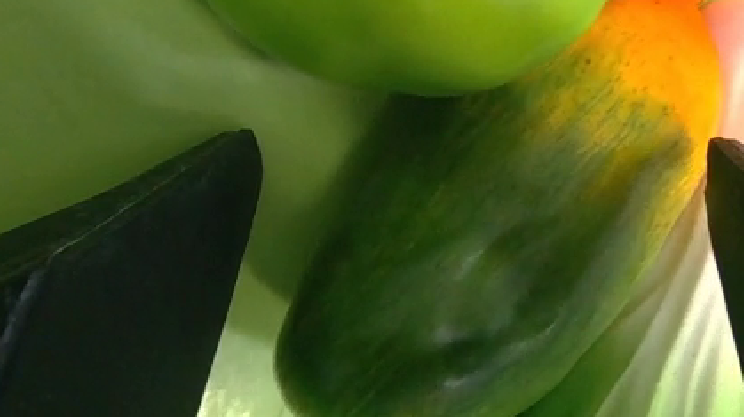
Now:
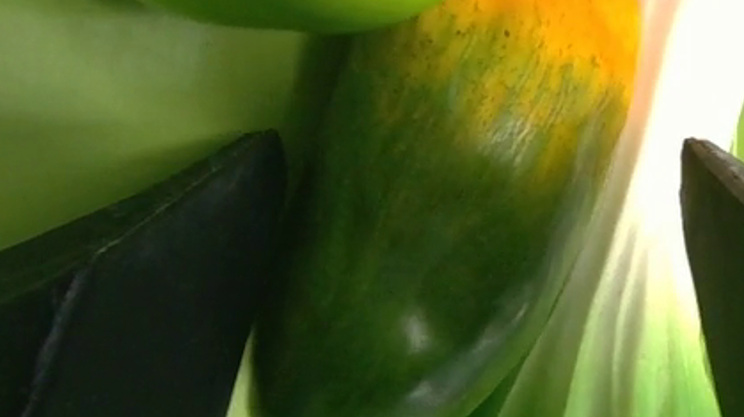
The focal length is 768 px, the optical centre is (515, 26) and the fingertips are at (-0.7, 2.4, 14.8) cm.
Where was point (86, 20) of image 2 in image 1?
[234, 62]
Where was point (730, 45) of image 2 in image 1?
out of view
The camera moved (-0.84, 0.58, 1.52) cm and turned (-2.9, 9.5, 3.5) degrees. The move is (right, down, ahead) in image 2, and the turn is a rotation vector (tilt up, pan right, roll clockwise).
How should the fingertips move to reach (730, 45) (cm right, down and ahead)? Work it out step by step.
In image 1: out of view, so can't triangulate
Depth ≈ 19.7 cm
Right of the camera = (x - centre x) * depth / focal length = (730 - 515) * 19.7 / 768 = 5.5 cm
Down from the camera = (y - centre y) * depth / focal length = (45 - 26) * 19.7 / 768 = 0.5 cm
Offset = (right, down, depth) - fingertips = (5.5, 0.5, 19.7) - (-0.7, 2.4, 14.8) = (6.2, -1.9, 4.9) cm
Between the fingers? no
